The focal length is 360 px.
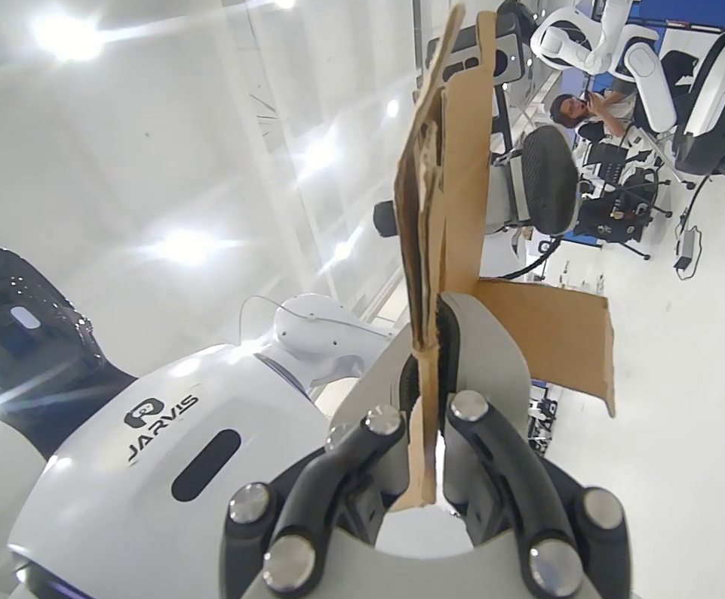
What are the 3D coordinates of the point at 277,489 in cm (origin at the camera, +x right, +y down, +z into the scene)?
(-1.8, 4.1, 7.8)

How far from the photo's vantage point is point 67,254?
3.770 metres

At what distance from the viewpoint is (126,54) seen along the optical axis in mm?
3682

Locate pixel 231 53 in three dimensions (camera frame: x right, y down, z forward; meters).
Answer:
(-1.403, -2.651, 4.222)

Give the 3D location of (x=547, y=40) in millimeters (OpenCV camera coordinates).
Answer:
(972, -1366, 1838)

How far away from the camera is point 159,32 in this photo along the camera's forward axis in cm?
379.4

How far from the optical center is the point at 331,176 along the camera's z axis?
5.322m

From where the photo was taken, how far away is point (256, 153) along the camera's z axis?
4.650m

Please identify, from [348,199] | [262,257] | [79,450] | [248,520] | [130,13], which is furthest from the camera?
[348,199]

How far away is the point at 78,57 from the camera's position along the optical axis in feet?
11.343

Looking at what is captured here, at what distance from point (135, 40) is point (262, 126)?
1420 mm

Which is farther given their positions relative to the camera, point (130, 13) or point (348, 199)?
point (348, 199)

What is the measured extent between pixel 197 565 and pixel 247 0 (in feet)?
17.383

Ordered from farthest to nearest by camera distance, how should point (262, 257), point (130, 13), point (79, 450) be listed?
point (262, 257)
point (130, 13)
point (79, 450)

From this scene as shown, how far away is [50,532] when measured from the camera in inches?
11.87

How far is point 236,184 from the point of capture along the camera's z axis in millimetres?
4614

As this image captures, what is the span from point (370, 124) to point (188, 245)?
10.020 ft

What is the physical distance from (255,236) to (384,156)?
2.370 meters

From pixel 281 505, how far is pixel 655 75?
2.354m

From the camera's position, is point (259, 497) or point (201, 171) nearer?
point (259, 497)

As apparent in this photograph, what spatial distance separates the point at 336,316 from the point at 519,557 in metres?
0.511

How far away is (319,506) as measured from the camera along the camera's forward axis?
2.60 inches

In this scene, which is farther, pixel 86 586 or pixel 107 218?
pixel 107 218
